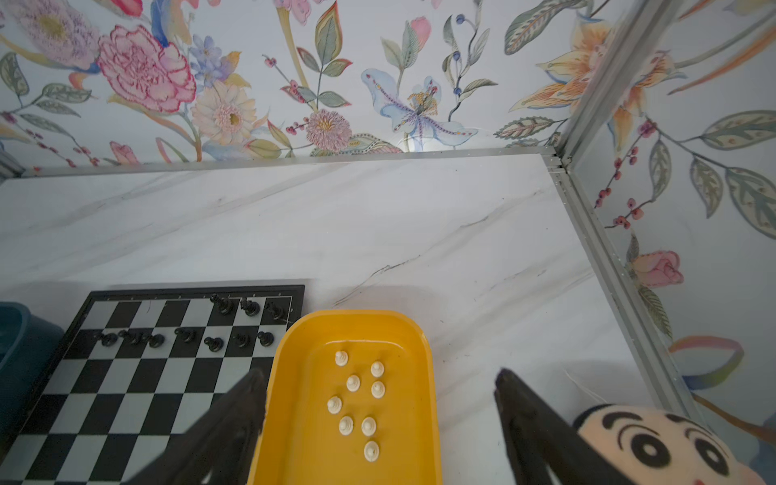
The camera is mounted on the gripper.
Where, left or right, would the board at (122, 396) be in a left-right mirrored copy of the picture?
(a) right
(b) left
a

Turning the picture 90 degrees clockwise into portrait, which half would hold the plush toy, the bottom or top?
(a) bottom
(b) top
a

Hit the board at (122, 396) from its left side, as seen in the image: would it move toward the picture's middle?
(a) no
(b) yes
b

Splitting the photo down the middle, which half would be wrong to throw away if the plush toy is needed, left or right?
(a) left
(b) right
b

